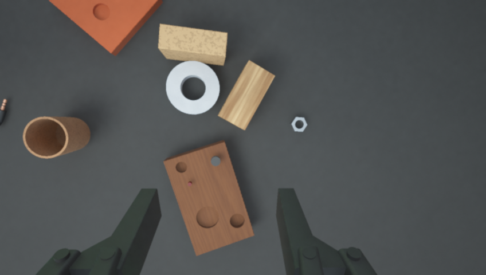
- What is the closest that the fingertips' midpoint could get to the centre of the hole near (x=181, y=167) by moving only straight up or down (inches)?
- 2 inches.
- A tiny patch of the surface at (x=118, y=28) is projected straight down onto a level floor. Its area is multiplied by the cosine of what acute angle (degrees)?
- 0°.
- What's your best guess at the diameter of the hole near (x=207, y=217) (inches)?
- 1 inch.
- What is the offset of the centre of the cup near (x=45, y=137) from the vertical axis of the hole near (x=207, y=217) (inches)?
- 8 inches.
